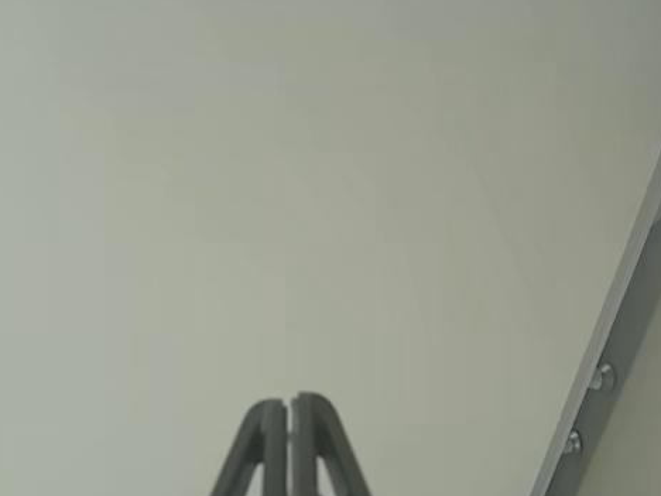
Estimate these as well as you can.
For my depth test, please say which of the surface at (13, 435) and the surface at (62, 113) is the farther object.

The surface at (13, 435) is farther.

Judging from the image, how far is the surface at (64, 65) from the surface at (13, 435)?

About 17.0 inches apart.

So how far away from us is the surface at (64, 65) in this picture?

Roughly 24.6 inches from the viewpoint.

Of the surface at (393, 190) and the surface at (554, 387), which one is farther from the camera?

The more distant is the surface at (554, 387).

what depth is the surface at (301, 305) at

Around 29.7 inches.

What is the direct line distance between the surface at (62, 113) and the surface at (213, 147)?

They're about 5.7 inches apart.

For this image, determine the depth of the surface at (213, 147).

It's 26.5 inches away.

